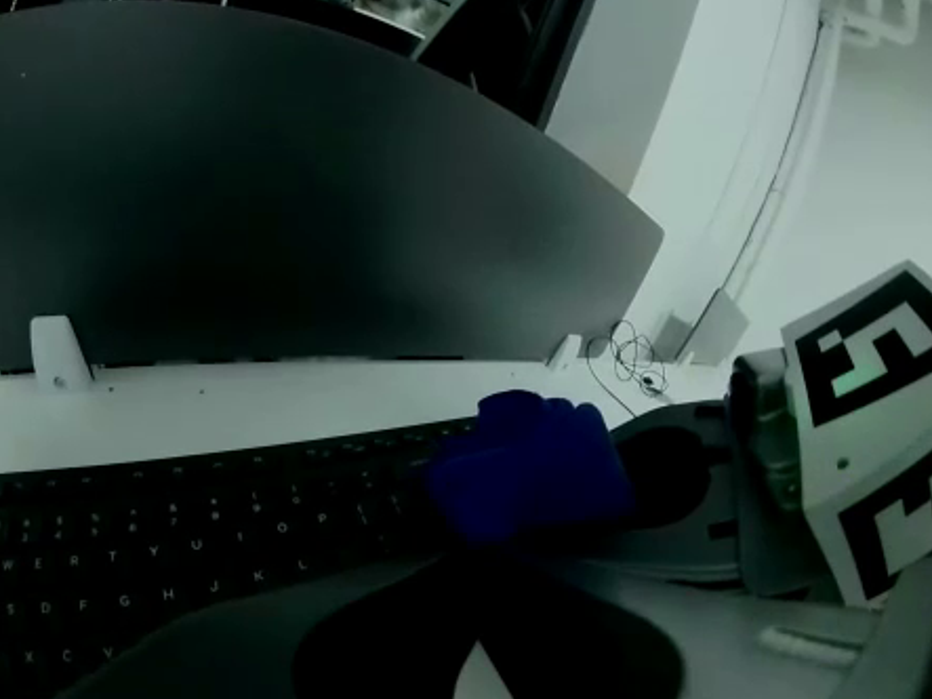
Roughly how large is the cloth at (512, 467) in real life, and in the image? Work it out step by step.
True size ≈ 7.9 cm
Endpoints: (428, 488), (612, 443)
Size in the image = √((612 - 428)² + (488 - 443)²) = 189 px
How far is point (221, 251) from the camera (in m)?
0.171
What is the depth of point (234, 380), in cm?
21.9
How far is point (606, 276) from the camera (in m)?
0.412
